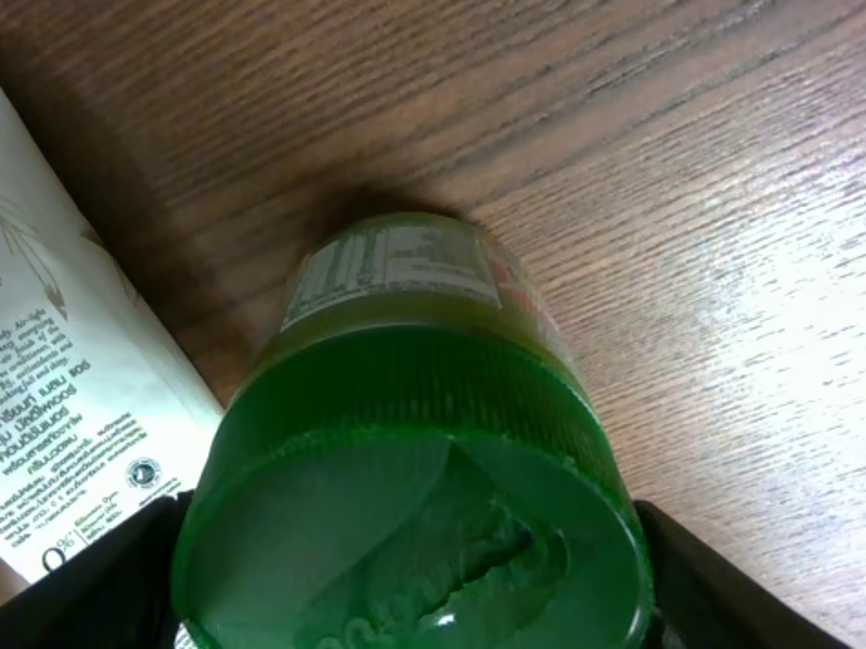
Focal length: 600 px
Does the green-lidded jar @ column 411, row 520 fall short of being as close to the camera as the white packet @ column 2, row 362?
Answer: No
Rejecting the object shown lower in the frame, which of the white packet @ column 2, row 362 or the green-lidded jar @ column 411, row 520 would be chosen?
Answer: The white packet
Should a centred tool travel away from or towards the left side of the frame to grab the white packet @ column 2, row 362?
Answer: Towards
Starting at the green-lidded jar @ column 411, row 520 in the picture, which horizontal direction leads toward the white packet @ column 2, row 362, left or right?
Answer: Left
A horizontal line sweeps down the photo from the top edge. Which of the green-lidded jar @ column 411, row 520 or the white packet @ column 2, row 362 does it touch first?
Answer: The white packet
